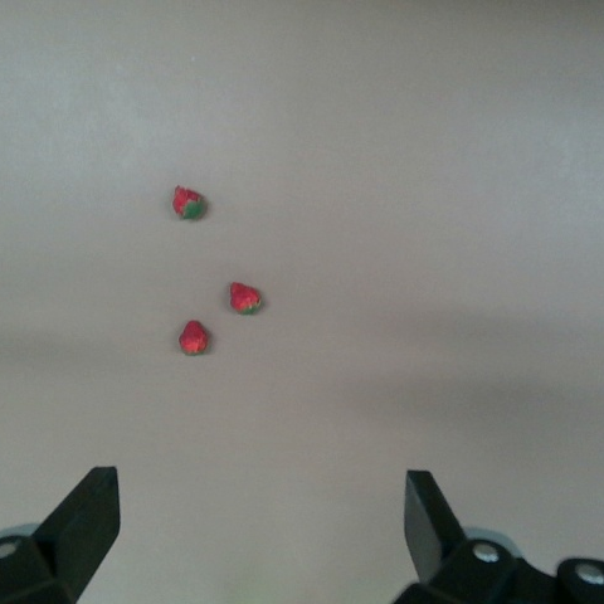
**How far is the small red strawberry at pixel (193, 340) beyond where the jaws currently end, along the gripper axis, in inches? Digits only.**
14.9

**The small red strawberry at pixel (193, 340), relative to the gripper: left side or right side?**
left

